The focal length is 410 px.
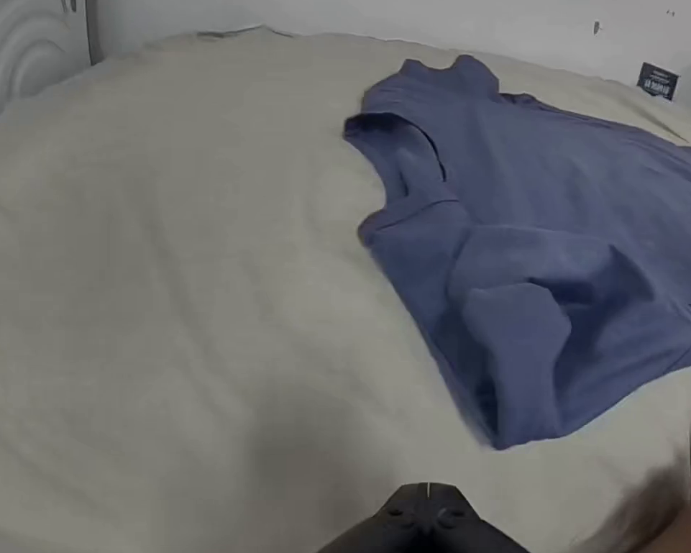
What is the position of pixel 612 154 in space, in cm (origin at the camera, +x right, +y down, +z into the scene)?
(32.7, -16.5, 42.4)

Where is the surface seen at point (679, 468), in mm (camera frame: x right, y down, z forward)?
(180, 105, 153)

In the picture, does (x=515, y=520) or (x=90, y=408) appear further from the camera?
(x=90, y=408)

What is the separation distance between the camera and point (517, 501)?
141mm

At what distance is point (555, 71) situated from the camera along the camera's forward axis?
923 mm

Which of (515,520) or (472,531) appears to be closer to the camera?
(472,531)

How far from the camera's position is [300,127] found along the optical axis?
406 mm

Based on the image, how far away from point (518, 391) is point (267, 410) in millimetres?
112

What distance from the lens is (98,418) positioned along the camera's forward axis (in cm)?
16.6

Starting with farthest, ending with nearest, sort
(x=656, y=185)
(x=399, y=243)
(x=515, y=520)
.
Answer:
(x=656, y=185) → (x=399, y=243) → (x=515, y=520)

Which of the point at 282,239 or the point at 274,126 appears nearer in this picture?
the point at 282,239

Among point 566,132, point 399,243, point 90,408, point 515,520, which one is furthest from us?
point 566,132

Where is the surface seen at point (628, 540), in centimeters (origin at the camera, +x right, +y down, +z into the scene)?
(13.0, 12.7, 13.4)

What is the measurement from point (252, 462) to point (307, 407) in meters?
0.04

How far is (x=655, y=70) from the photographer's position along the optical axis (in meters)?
1.04

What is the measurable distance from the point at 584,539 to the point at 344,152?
1.118ft

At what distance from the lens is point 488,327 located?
0.18m

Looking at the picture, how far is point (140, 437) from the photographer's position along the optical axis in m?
0.16

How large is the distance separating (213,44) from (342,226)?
83.1 centimetres

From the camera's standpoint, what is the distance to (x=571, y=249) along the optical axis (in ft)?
0.67

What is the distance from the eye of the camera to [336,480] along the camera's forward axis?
0.495 feet

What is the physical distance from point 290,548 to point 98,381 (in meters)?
0.12

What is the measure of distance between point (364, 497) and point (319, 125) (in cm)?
36.2
